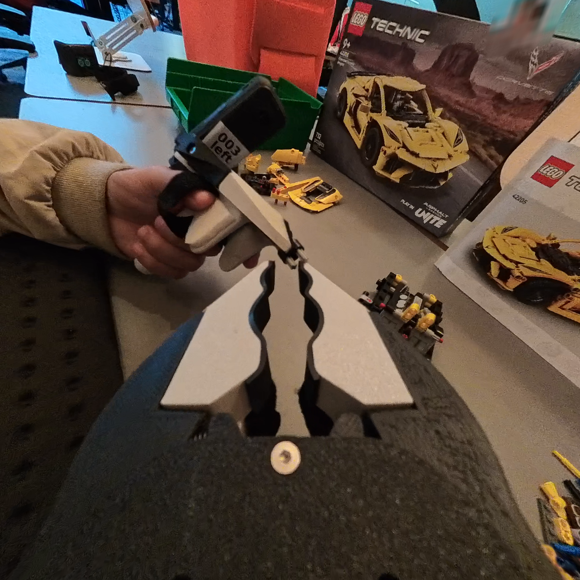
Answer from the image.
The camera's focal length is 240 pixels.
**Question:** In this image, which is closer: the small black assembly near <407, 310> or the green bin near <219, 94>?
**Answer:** the small black assembly

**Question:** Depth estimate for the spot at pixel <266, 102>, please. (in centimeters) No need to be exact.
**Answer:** about 21 centimeters

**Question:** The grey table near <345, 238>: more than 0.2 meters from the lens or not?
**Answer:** yes

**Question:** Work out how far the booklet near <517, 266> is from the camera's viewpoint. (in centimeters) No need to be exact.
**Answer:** about 31 centimeters

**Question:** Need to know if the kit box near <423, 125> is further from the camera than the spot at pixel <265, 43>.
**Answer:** no

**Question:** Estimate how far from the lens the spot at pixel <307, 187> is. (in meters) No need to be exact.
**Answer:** about 0.46 meters

